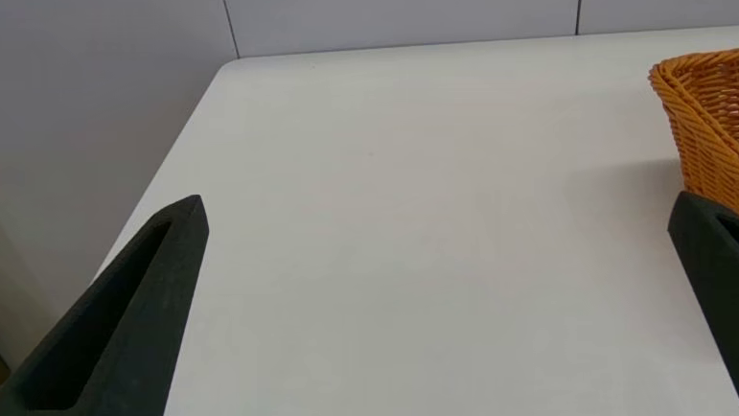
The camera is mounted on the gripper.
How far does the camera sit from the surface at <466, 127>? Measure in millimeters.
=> 556 mm
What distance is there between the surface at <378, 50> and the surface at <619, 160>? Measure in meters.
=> 0.318 m
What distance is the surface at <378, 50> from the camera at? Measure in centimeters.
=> 70.7 cm
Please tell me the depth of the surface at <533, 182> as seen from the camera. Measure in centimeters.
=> 48.3 cm
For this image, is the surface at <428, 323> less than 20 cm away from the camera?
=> no
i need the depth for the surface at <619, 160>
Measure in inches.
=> 19.5 in
